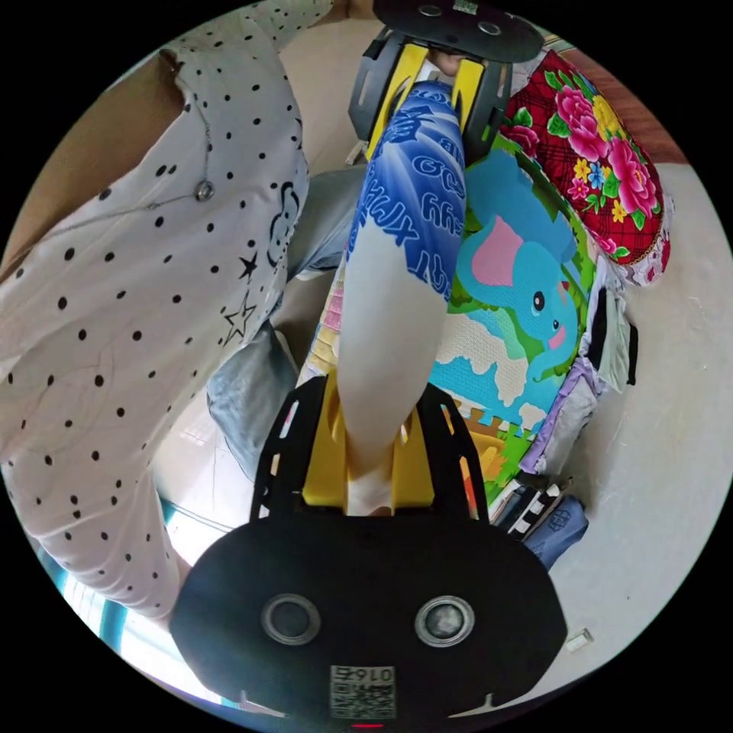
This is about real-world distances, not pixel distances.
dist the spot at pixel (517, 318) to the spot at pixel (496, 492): 622 millimeters
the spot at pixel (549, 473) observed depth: 611 millimeters
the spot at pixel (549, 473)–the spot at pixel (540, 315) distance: 608 millimeters
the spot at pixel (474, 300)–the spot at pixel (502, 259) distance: 143 millimeters
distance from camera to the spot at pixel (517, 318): 475 millimeters
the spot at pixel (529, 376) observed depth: 536 millimeters
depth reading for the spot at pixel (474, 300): 438 millimeters
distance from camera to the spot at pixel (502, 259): 425 millimeters
